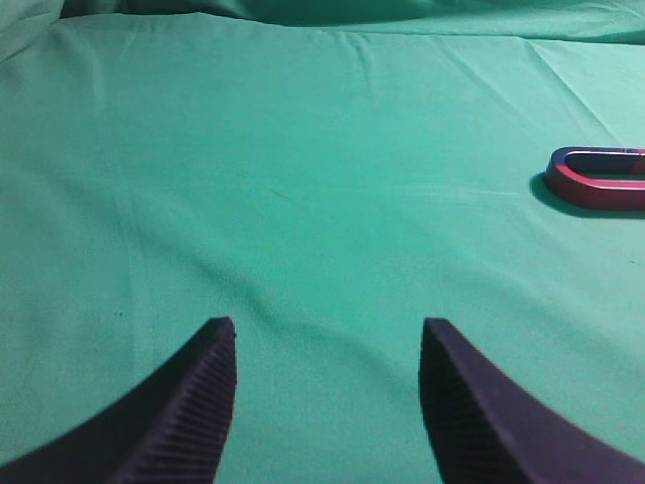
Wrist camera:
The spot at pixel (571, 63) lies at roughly 53.0 cm from the camera.
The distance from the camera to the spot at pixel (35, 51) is 48.2 cm.
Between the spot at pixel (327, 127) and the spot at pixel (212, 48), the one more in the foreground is the spot at pixel (327, 127).
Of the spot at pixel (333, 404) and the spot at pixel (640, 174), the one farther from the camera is the spot at pixel (640, 174).
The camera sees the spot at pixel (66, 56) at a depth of 47.6 cm.
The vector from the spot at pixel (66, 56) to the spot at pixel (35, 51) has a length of 3.4 cm.
